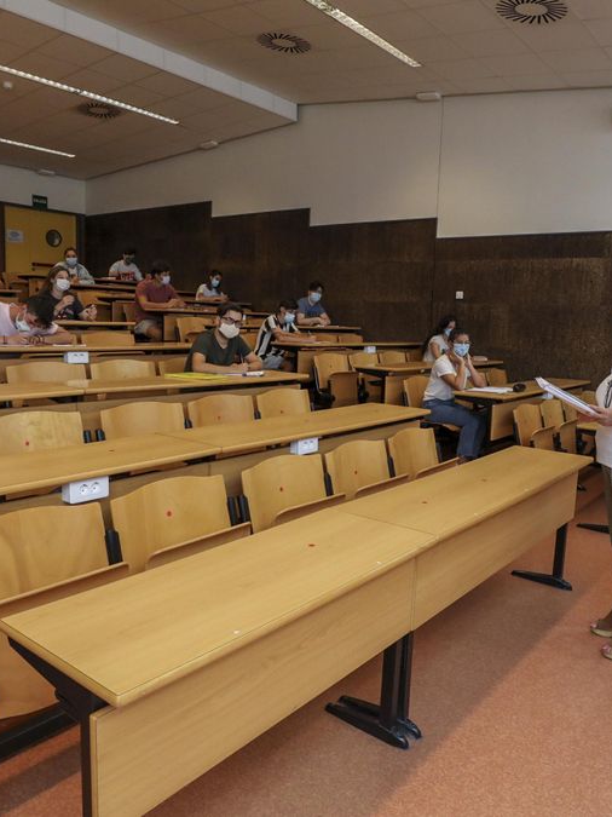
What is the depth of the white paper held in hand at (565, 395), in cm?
266.6
